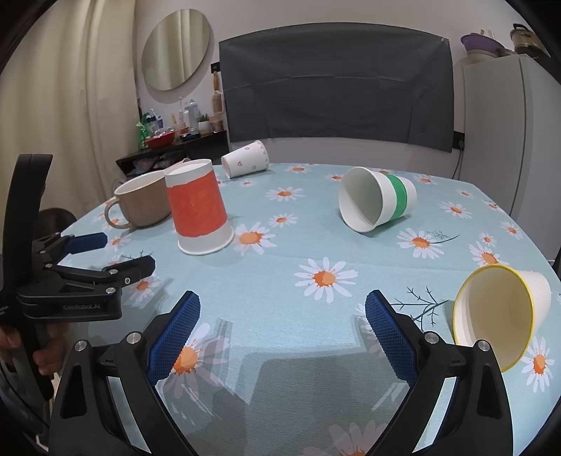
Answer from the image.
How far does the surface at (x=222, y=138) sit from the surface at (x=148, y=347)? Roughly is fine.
about 45 inches
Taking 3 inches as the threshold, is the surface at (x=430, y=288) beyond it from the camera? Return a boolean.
true
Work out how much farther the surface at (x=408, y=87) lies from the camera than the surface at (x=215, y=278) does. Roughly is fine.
about 19 inches
